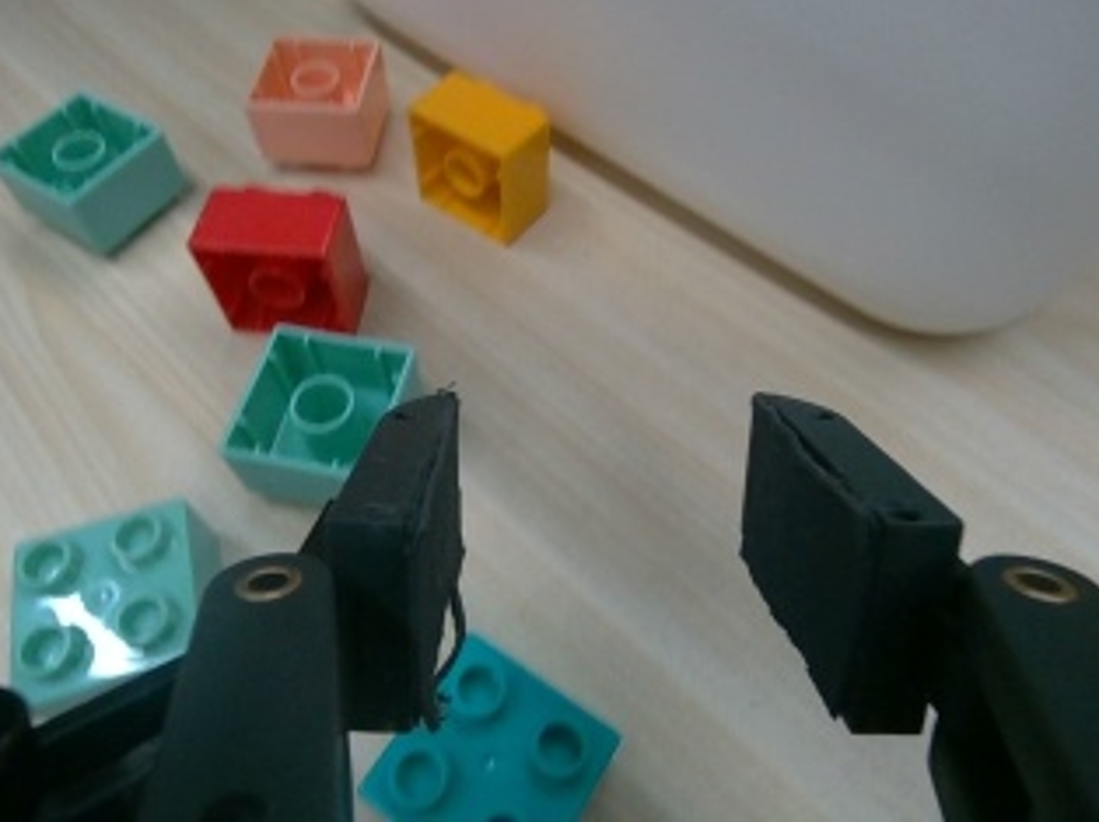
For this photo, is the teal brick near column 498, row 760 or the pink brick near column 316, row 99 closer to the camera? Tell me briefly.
I'd say the teal brick.
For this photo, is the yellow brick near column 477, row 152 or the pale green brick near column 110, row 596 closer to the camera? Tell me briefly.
I'd say the pale green brick.
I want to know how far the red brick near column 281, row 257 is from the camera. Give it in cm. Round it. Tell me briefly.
It's roughly 16cm from the lens.
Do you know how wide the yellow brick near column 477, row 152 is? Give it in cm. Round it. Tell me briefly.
About 4cm across.
